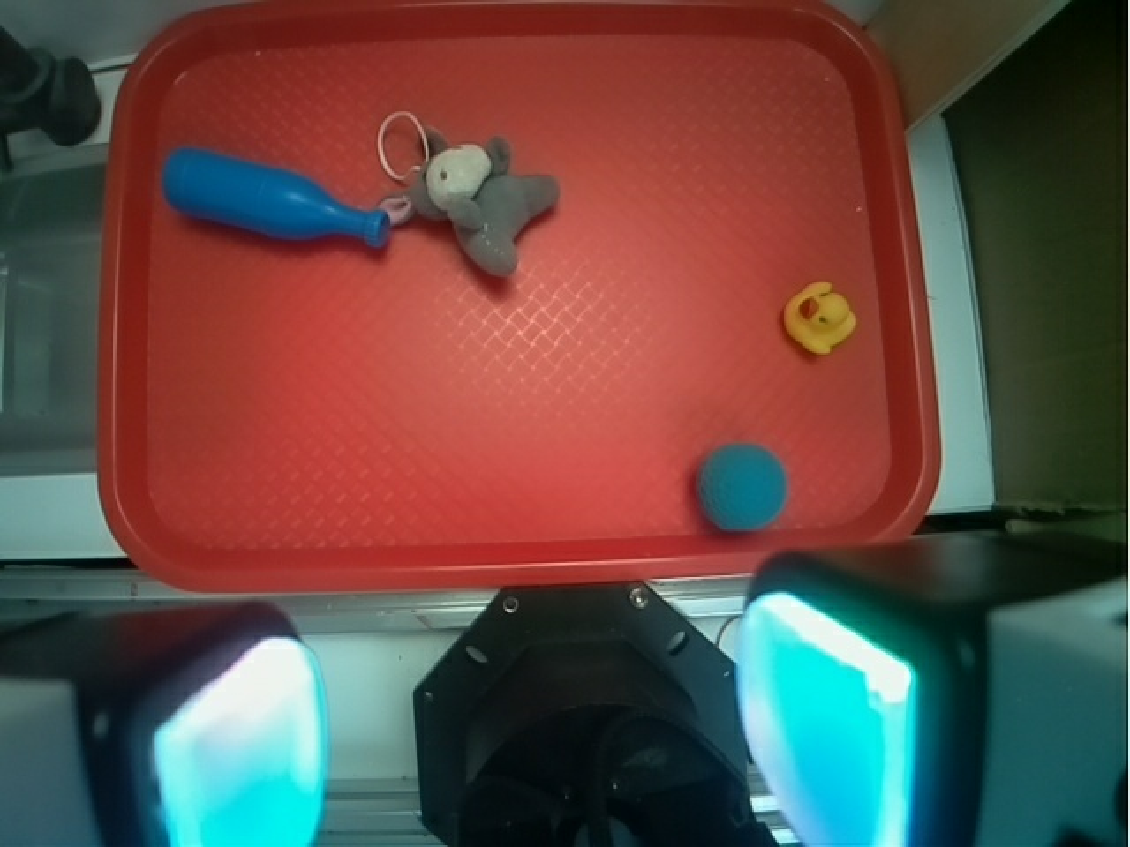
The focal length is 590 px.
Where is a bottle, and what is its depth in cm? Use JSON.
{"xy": [225, 189], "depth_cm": 25.8}
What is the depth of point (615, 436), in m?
0.280
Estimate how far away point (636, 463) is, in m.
0.279
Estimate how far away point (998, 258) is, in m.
0.279
